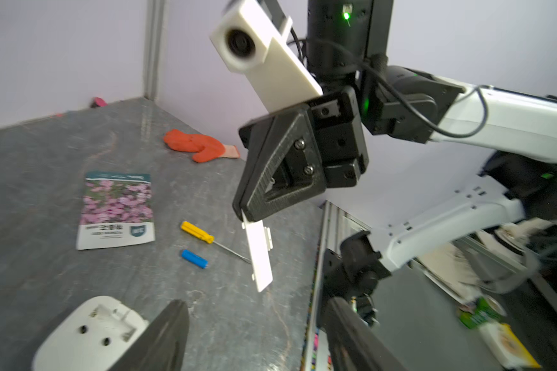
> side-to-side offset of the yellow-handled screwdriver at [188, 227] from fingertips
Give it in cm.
My estimate is 12.9 cm left.
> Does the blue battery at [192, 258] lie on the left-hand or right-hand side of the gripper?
left
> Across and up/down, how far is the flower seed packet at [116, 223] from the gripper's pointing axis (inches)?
Move the gripper 9.6 in left and 5.4 in down.
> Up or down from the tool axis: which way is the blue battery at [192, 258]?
To aim directly at the blue battery at [192, 258], the end effector must shift, in its own frame, down.
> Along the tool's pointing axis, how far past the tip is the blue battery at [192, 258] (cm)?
23.2 cm along the approach axis.
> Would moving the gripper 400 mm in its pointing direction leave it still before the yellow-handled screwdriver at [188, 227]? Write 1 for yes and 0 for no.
0
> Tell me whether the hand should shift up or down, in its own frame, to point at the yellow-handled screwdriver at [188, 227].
Move down.
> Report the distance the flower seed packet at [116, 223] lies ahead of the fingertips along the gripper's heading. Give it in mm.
That'd be 252 mm.
